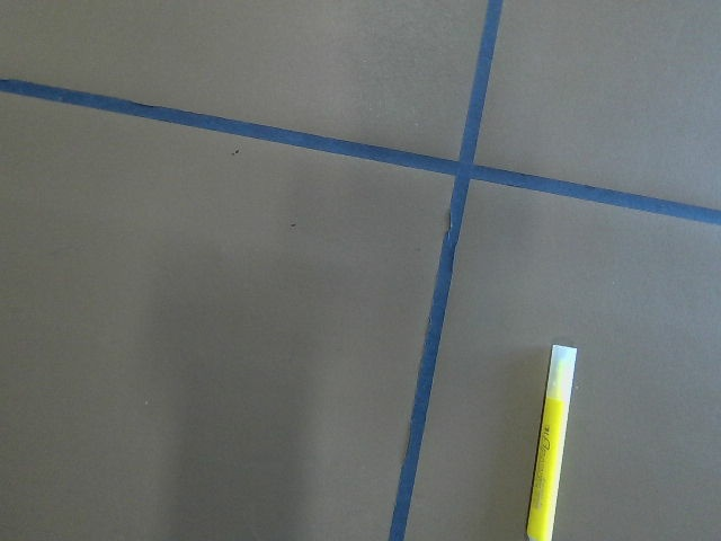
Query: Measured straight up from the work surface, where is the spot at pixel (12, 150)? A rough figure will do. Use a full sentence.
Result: The spot at pixel (12, 150) is 0.00 m above the work surface.
